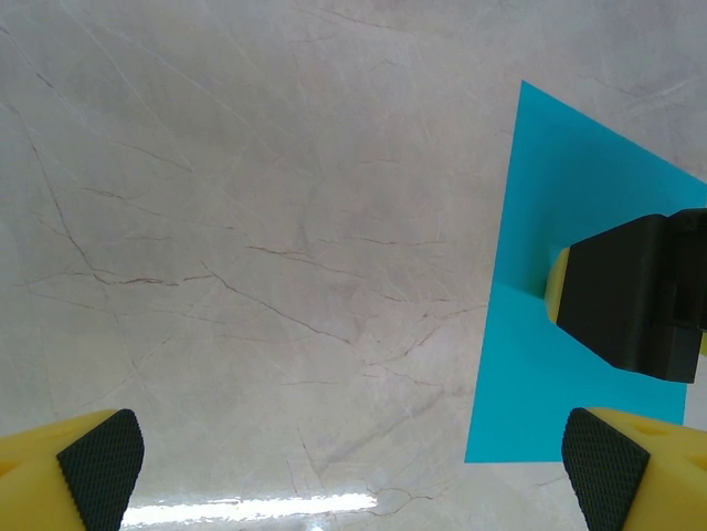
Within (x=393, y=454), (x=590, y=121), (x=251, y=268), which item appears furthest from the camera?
(x=590, y=121)

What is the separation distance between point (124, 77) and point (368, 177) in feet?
0.305

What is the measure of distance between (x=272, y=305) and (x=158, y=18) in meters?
0.104

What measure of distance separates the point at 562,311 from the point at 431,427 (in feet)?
0.256

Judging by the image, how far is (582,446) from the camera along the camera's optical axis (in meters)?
0.086

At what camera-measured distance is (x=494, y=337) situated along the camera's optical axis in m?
0.210

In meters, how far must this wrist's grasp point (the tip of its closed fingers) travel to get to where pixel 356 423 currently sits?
0.088

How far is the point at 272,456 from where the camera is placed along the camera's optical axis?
0.524 ft

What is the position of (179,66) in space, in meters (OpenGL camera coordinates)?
(-0.057, 0.067, -0.145)

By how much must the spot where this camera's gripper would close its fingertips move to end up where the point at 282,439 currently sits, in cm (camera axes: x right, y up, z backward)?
(-2.5, -2.9, -6.9)

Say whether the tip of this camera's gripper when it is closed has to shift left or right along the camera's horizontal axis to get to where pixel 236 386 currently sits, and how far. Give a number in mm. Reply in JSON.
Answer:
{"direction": "left", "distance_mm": 40}

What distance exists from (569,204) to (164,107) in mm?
205

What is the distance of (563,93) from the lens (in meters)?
0.233

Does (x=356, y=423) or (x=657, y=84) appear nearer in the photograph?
(x=356, y=423)

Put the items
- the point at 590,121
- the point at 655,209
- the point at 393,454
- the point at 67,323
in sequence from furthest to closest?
1. the point at 655,209
2. the point at 590,121
3. the point at 393,454
4. the point at 67,323

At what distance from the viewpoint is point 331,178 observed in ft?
0.560

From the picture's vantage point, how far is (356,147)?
6.91 inches

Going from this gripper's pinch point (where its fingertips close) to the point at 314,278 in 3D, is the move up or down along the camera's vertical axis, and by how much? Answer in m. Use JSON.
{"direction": "up", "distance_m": 0.031}

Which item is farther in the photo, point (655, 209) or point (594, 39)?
point (655, 209)

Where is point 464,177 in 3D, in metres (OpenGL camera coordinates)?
(0.054, 0.041, -0.201)

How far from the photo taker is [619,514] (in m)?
0.075

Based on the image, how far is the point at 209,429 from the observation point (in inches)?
5.90

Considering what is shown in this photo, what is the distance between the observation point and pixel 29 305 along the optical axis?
0.126 meters

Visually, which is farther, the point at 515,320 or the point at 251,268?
the point at 515,320

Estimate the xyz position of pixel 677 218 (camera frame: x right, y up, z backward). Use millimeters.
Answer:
(123, 18, -159)

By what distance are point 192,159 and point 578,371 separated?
0.734 feet
